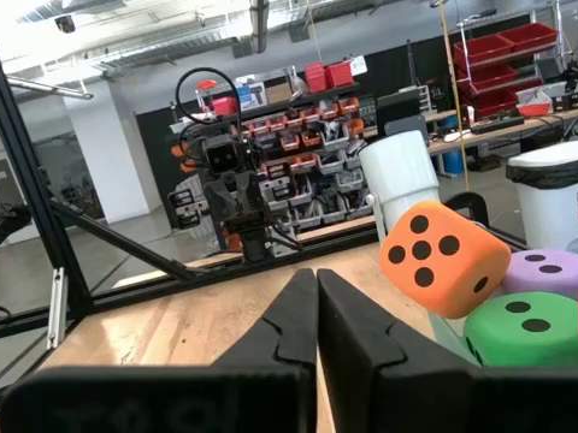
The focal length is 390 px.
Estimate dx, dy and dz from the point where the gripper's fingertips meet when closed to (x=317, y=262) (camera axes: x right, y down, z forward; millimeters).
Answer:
(44, 66, 604)

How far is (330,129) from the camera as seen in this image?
82.76 inches

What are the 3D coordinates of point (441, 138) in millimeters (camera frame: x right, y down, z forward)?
(826, -423, 2148)

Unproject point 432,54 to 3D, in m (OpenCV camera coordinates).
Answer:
(1.373, -1.552, 3.769)

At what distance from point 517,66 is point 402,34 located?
4.066 ft

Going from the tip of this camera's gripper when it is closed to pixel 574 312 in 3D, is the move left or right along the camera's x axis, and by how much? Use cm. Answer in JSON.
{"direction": "right", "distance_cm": 19.1}

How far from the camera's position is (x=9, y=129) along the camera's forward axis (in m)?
0.64

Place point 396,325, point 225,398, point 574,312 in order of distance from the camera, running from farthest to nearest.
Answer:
point 574,312, point 396,325, point 225,398

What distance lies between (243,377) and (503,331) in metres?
0.29

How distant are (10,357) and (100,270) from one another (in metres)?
0.94

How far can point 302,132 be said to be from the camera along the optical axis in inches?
83.95

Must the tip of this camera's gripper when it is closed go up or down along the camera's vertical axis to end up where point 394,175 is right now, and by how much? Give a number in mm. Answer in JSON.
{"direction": "up", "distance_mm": 81}

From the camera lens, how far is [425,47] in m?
3.77

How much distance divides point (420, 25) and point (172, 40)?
277.1 centimetres

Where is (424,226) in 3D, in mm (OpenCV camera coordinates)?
(111, 8, 324)

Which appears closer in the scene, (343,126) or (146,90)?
(343,126)

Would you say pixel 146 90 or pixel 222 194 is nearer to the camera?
pixel 222 194

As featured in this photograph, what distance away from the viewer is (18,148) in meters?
0.65

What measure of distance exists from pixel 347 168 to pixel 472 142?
2.103 feet

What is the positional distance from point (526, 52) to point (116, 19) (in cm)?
404.8

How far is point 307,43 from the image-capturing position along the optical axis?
441.7 centimetres

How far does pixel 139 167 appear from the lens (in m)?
4.75

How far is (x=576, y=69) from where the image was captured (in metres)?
2.38

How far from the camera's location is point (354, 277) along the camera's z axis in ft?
2.03

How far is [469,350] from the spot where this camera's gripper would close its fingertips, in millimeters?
261

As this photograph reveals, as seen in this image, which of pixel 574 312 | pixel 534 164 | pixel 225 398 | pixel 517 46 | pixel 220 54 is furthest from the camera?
pixel 220 54

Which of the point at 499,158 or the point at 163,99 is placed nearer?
the point at 499,158
